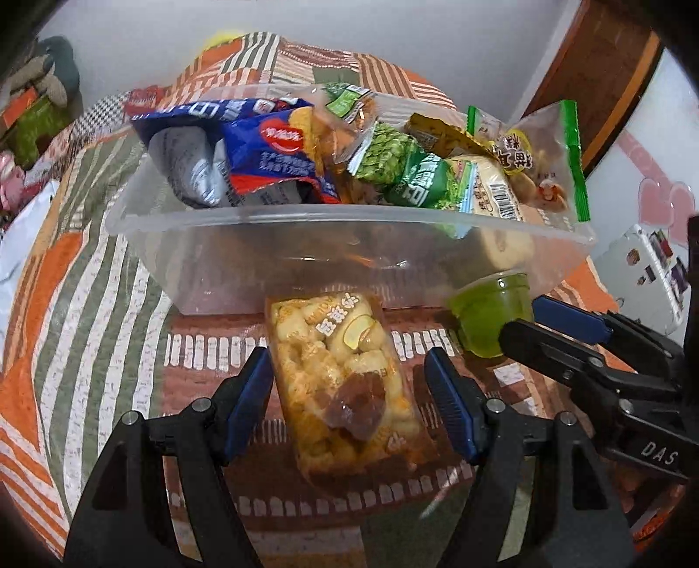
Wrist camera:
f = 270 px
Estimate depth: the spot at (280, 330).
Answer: The spot at (280, 330) is at a depth of 99 millimeters.
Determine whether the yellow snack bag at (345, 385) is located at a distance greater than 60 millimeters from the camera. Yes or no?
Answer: yes
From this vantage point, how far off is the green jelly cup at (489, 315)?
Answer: Looking through the camera, the green jelly cup at (489, 315) is about 123 millimeters away.
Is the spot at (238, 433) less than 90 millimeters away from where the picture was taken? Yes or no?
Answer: yes
